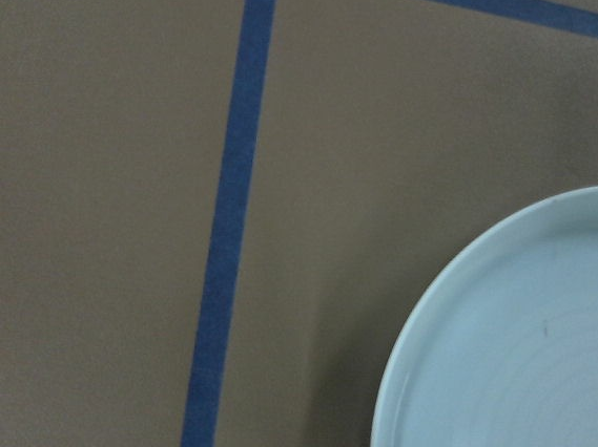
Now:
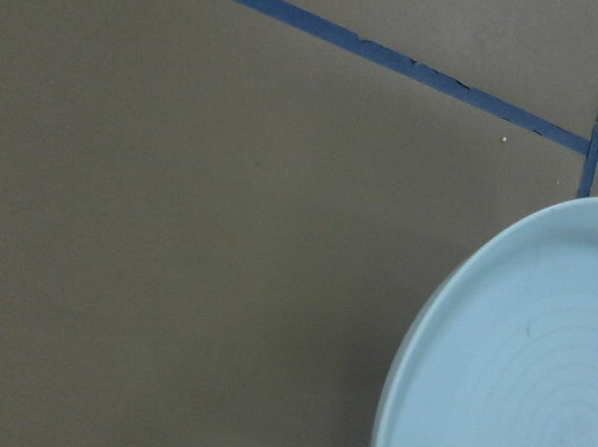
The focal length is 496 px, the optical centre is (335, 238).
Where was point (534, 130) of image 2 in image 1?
out of view
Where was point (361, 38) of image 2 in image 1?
out of view
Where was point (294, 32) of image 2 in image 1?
out of view
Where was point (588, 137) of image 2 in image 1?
out of view
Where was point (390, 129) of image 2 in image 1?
out of view
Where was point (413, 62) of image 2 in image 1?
out of view
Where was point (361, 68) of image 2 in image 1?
out of view
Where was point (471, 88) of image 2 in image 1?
out of view
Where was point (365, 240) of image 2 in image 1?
out of view
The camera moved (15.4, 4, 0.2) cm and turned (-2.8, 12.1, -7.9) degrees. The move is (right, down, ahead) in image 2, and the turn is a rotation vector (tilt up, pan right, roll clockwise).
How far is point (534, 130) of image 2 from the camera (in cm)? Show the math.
Match in image 1: out of view, so can't triangulate
Depth by eye: about 29.2 cm
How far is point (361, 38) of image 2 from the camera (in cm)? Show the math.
Match in image 1: out of view, so can't triangulate
Depth by eye: about 24.9 cm
